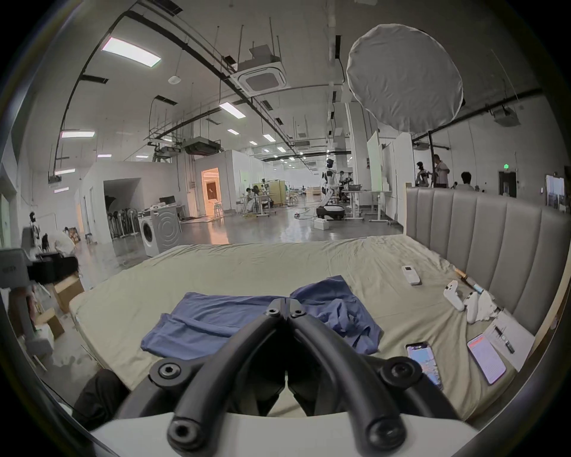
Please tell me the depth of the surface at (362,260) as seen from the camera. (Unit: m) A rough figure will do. 0.77 meters
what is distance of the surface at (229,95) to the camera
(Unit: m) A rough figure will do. 4.57 meters
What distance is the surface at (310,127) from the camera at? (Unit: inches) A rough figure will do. 291 inches
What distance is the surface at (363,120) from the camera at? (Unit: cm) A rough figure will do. 491 centimeters
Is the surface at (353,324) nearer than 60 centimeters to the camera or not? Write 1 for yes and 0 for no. 1
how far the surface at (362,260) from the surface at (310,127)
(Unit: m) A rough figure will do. 8.46 meters
